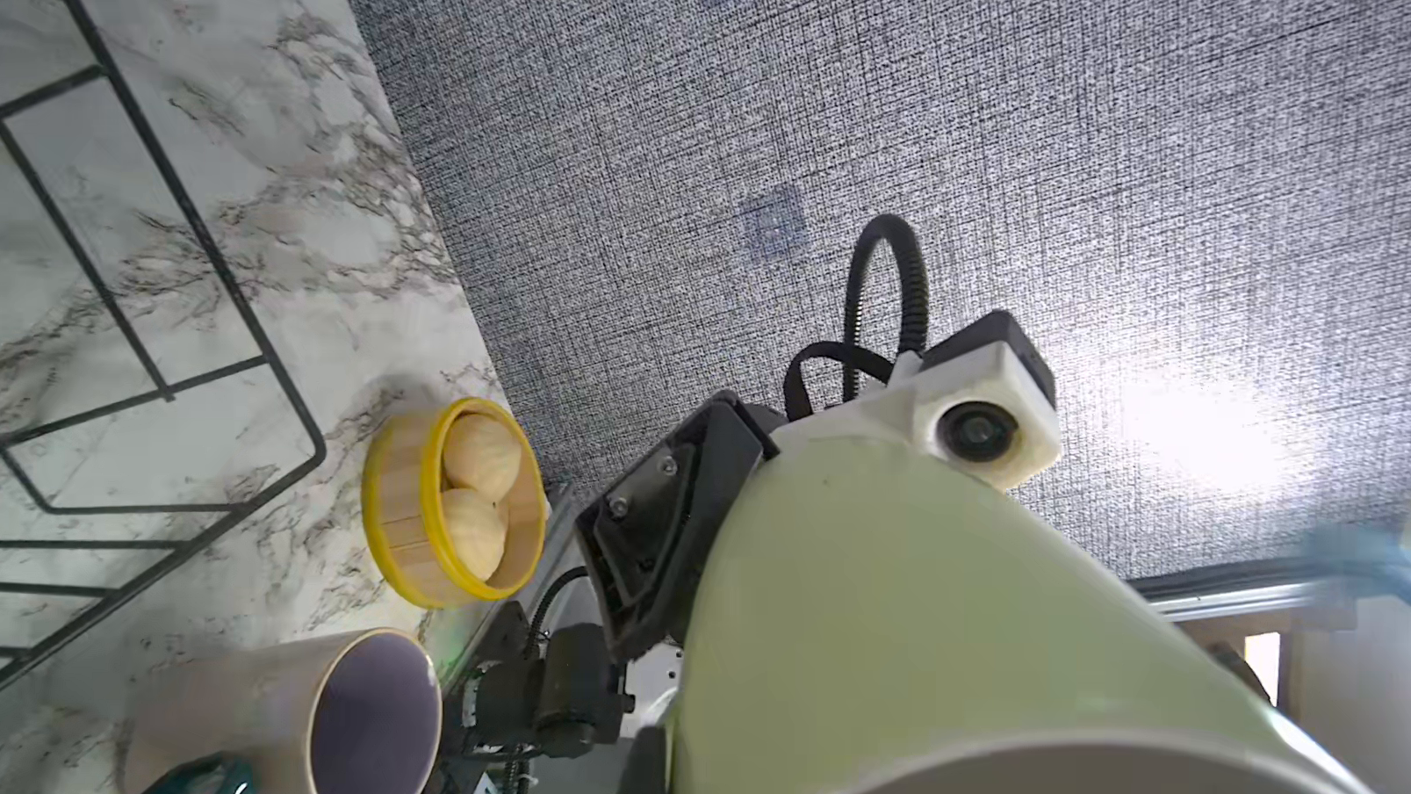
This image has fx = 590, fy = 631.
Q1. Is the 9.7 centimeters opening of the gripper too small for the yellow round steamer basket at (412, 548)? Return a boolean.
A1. true

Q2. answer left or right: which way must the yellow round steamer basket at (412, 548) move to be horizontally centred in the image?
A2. right

